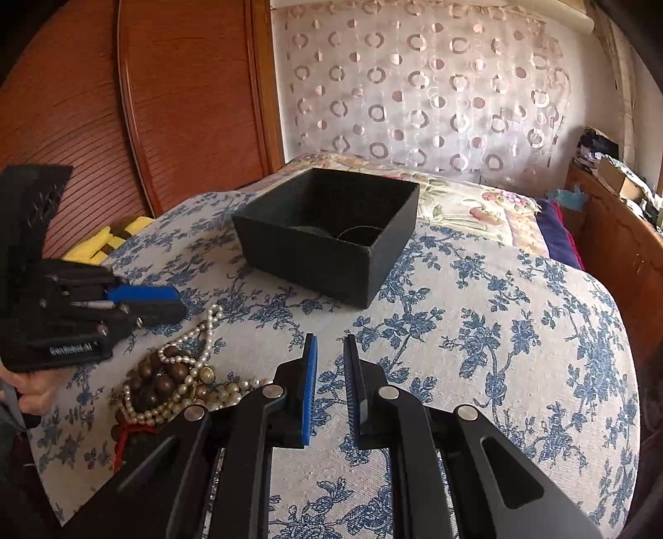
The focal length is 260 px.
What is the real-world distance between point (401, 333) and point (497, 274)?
124 millimetres

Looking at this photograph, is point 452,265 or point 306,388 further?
point 452,265

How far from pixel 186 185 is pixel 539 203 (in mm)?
1657

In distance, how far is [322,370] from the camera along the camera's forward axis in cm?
15.4

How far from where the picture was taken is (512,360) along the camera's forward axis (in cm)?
14.1

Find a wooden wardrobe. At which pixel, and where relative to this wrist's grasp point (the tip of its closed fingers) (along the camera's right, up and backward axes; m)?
[166, 104], offset (-0.617, 0.695, -0.507)

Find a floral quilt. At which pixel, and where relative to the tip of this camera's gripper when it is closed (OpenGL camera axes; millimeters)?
(477,199), offset (663, 399, -849)

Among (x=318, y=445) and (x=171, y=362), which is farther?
(x=171, y=362)

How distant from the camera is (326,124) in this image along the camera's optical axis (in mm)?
1891

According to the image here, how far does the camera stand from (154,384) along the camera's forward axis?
0.13 m

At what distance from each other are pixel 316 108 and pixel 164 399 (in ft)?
7.50

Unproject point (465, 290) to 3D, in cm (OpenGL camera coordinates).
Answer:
(11.4, -0.9, -19.5)

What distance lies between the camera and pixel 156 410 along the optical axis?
11.3cm

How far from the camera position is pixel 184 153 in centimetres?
81.2

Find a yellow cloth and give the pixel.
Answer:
[100,245]

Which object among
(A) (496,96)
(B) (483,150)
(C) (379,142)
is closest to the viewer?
(A) (496,96)

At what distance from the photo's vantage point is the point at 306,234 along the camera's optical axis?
16.9cm

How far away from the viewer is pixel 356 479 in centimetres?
10.2

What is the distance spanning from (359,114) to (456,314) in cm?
206.5

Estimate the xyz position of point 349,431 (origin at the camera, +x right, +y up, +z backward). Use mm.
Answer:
(10, -84, -124)
